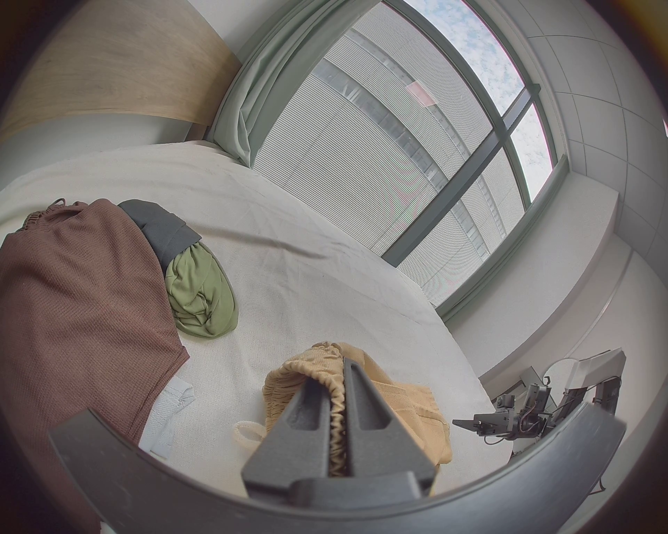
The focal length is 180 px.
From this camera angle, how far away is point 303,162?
1005 millimetres

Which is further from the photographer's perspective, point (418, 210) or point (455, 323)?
point (455, 323)

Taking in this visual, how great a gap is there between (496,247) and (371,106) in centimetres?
191.9

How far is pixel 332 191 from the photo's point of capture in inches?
45.21

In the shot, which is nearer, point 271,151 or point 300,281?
point 300,281

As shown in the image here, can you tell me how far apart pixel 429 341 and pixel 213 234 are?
2.787 ft

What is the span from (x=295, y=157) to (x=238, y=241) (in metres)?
0.858

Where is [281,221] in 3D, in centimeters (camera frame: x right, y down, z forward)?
(-18.5, -16.5, 61.7)

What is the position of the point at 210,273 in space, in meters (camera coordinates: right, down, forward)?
(-0.175, 0.008, 0.227)

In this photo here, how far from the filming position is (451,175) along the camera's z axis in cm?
123.0

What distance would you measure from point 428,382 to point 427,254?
1.286 m

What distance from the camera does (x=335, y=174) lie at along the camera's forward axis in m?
1.086

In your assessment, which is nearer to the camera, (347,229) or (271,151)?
(271,151)

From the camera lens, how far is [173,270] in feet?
0.611

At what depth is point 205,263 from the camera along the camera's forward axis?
0.748ft

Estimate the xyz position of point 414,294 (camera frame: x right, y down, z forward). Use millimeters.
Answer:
(565, 188, 1185)

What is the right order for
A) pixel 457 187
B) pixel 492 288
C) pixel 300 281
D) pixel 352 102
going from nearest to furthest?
1. pixel 300 281
2. pixel 352 102
3. pixel 457 187
4. pixel 492 288

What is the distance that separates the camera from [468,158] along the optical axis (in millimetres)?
1157

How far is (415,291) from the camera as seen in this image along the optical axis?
1308 mm

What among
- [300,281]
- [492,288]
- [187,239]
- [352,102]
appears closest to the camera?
[187,239]

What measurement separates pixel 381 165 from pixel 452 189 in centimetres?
64.7

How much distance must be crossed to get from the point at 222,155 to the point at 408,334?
1.159m

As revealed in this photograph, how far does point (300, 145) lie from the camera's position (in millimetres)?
941
